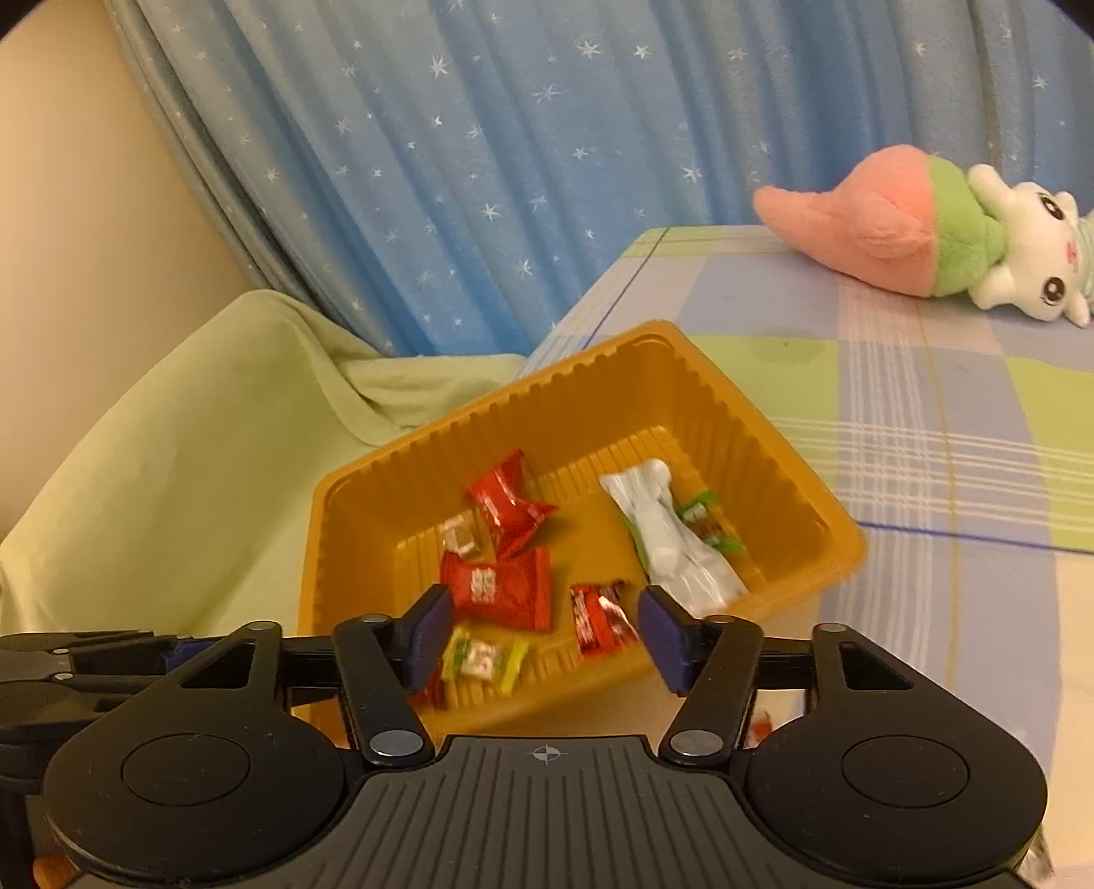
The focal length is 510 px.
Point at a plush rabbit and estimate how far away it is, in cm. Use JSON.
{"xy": [913, 226], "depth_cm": 27.2}
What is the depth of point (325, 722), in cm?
19.6
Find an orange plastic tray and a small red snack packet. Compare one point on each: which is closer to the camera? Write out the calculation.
Orange plastic tray: pixel (640, 396), depth ≈ 34.0 cm
Small red snack packet: pixel (514, 517), depth ≈ 30.9 cm
Comparison: 30.9 < 34.0
Closer to the camera: small red snack packet
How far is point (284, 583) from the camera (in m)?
0.918
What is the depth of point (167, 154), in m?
0.855
